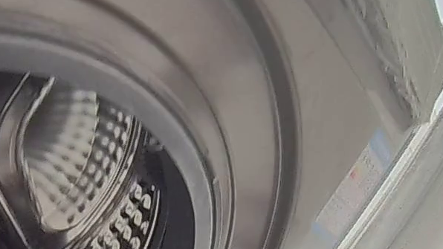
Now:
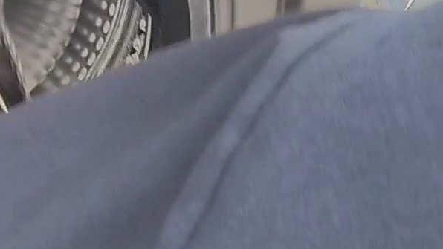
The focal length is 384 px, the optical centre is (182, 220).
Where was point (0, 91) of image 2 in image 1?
[17, 220]
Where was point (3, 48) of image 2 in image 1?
[21, 182]
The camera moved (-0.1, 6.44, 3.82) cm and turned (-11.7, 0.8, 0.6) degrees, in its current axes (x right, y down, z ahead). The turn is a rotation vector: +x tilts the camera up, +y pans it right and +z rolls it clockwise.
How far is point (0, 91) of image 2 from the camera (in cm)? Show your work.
In image 1: (17, 220)
Lens distortion: too large to triangulate
Depth by eye: about 45.0 cm
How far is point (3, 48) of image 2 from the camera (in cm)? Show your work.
In image 1: (21, 182)
Lens distortion: too large to triangulate
Depth by eye: about 41.0 cm
